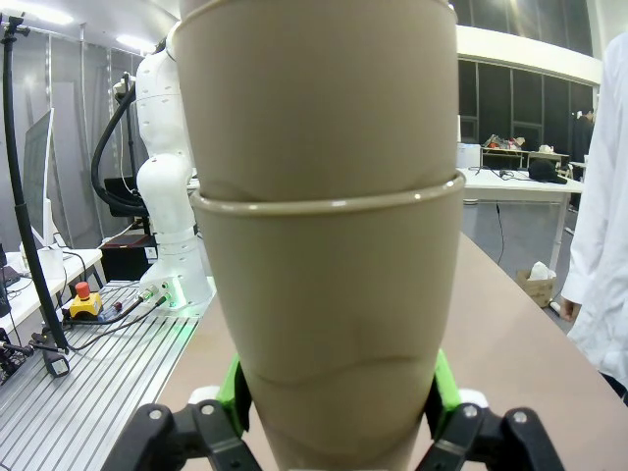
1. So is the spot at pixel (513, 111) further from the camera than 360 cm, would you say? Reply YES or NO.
YES.
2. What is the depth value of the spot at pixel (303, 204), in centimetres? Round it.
6 cm.
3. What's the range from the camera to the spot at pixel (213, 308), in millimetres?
618 mm.
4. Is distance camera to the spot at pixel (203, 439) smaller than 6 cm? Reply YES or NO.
NO.
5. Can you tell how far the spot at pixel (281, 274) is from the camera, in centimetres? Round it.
7 cm.
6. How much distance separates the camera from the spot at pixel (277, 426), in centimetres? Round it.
10 cm.
